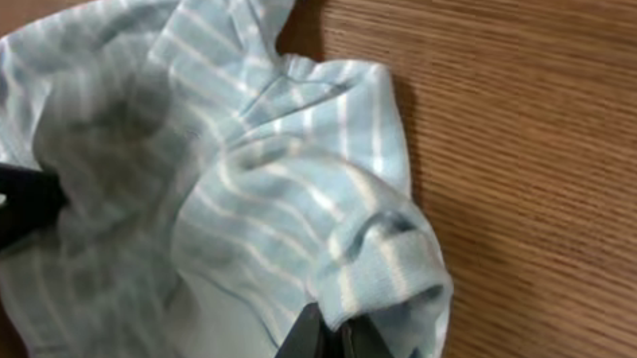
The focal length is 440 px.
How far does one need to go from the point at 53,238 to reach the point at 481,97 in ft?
0.54

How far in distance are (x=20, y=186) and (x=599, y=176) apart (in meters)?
0.19

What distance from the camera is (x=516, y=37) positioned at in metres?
0.12

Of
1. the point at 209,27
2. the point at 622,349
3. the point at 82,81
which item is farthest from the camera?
the point at 82,81

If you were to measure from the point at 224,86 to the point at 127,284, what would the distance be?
7.9 centimetres

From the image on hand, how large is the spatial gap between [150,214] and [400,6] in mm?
112

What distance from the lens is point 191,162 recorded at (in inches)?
6.02

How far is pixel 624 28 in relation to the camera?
11.6 cm

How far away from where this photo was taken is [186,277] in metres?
0.15

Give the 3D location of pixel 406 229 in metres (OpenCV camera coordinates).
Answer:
(0.023, 0.013, 0.115)

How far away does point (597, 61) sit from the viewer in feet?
0.39

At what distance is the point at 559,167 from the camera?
0.12 m

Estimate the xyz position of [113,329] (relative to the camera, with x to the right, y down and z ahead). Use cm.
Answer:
(-7.3, 5.4, 16.3)

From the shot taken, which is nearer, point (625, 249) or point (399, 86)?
point (625, 249)

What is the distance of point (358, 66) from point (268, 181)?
1.82 inches

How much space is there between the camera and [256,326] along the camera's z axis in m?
0.14

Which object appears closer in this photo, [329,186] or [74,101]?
[329,186]

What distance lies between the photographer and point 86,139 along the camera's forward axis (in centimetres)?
16.8

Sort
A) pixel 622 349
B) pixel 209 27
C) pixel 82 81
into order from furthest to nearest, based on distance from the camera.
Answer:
pixel 82 81
pixel 209 27
pixel 622 349

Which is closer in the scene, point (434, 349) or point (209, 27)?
point (434, 349)

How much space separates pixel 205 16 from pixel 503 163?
0.351 ft

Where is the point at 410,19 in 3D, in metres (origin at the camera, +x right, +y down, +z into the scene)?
(0.029, -0.051, 0.136)

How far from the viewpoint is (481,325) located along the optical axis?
12.4 centimetres
